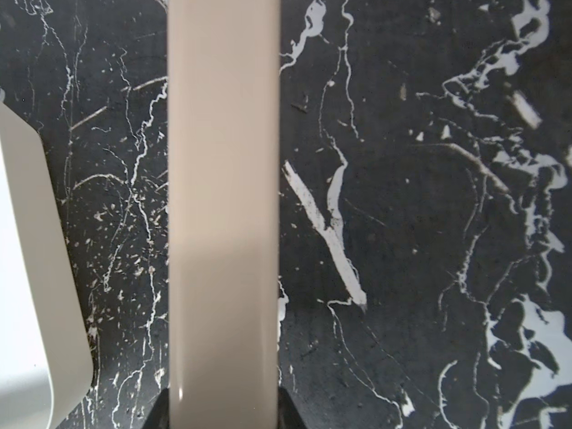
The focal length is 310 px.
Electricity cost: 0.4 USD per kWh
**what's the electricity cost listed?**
0.4 USD per kWh

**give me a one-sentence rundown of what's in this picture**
A smooth beige bar-shaped object runs down the frame over a black surface with white veins, with part of a white, rounded-corner object at the left edge.

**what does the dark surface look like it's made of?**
It looks like black marble with white veins, or a marble-effect material.

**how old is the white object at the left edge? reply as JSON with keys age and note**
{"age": null, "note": "can't tell its age from a photo"}

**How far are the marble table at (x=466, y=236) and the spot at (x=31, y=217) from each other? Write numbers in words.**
Nine inches

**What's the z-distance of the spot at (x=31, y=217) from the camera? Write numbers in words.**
Six inches

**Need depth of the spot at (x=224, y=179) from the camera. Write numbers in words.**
Three inches

